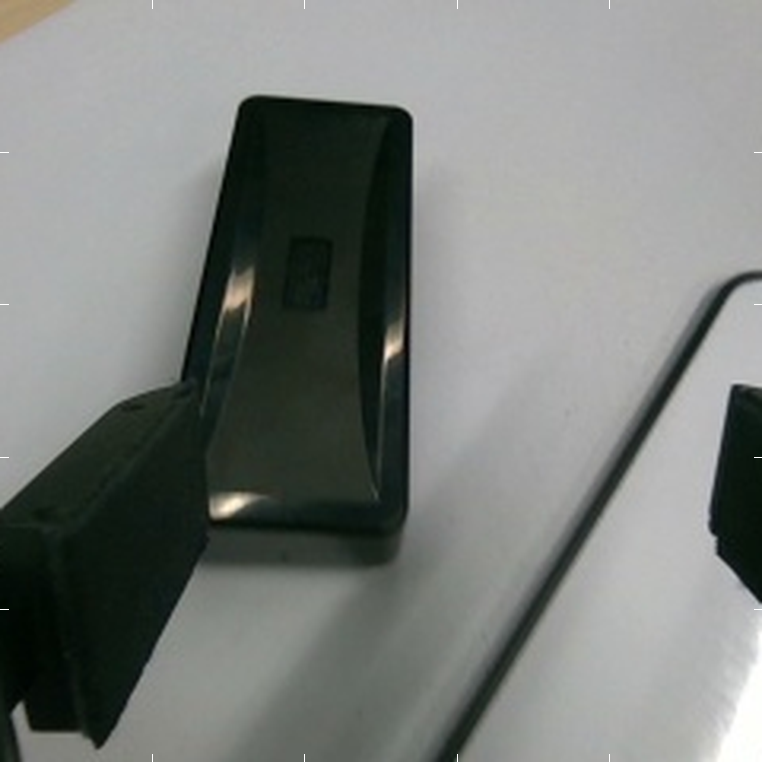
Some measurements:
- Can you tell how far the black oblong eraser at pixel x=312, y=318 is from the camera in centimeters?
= 16.0
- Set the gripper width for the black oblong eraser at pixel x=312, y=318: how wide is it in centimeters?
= 4.9
